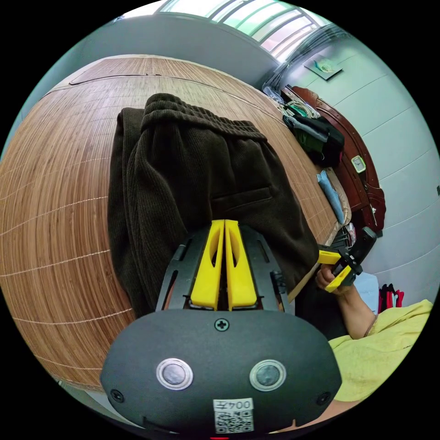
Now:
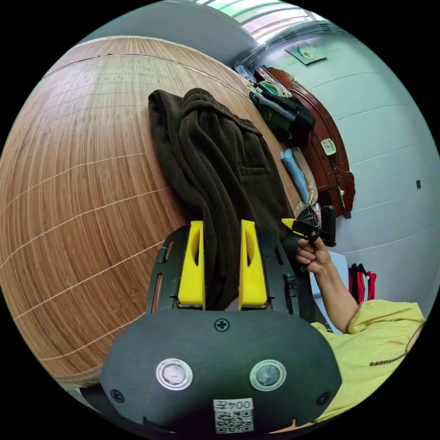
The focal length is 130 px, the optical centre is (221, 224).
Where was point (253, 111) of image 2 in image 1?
[290, 136]
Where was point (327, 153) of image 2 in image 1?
[358, 171]
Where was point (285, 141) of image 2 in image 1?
[319, 163]
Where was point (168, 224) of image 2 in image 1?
hidden
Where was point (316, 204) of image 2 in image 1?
[349, 224]
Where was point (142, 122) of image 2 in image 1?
hidden
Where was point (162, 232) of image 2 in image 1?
hidden
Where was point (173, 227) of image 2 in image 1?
hidden
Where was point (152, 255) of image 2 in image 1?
hidden
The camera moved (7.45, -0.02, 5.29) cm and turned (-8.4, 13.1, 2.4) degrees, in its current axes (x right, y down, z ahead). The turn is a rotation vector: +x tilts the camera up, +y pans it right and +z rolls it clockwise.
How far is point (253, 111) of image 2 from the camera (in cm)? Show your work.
In image 1: (290, 136)
Lens distortion: too large to triangulate
Depth ≈ 59.1 cm
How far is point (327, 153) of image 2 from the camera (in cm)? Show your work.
In image 1: (358, 171)
Lens distortion: too large to triangulate
Depth ≈ 96.8 cm
